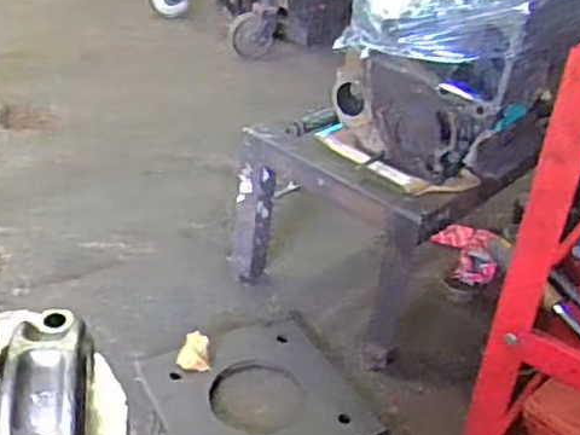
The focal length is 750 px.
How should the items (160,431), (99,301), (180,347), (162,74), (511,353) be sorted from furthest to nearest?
(162,74) > (99,301) > (180,347) > (160,431) > (511,353)

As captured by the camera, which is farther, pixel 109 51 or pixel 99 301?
pixel 109 51

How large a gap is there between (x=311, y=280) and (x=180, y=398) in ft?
1.042

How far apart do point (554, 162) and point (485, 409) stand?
0.357 meters

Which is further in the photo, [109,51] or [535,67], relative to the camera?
[109,51]

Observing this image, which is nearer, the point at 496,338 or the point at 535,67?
the point at 496,338

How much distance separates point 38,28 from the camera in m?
2.463

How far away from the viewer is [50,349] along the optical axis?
0.861 feet

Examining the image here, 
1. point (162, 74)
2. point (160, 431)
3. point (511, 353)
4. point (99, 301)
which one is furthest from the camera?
point (162, 74)

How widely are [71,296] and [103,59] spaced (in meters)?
1.136

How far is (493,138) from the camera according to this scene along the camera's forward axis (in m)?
1.215

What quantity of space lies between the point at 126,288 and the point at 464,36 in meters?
0.792

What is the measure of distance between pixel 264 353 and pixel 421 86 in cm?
52.0

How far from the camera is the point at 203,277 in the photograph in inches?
57.05

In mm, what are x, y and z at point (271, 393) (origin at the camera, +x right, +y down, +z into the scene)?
(-30, 277, 1189)

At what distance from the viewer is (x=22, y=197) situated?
5.183 ft

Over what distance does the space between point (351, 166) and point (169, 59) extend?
126.8cm

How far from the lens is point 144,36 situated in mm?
2517

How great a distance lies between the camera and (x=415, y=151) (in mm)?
1161

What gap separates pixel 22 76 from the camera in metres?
2.117

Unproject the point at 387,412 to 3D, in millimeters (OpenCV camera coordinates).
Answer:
(162, 325, 1257)

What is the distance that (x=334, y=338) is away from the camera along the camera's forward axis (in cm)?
132.7

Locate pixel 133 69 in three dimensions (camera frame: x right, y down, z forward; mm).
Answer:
(-469, -444, 2221)
